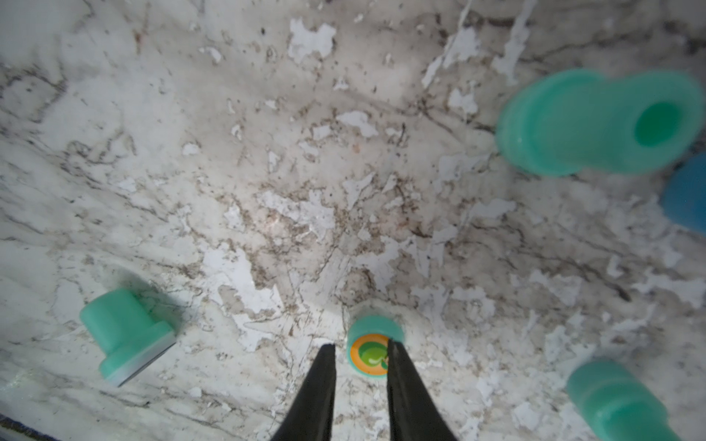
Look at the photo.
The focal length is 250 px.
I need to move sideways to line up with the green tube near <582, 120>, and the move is 5.0 centimetres right.
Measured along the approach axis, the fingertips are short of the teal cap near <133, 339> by 0.9 centimetres.
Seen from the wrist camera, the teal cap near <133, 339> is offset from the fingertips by 9.5 centimetres left.
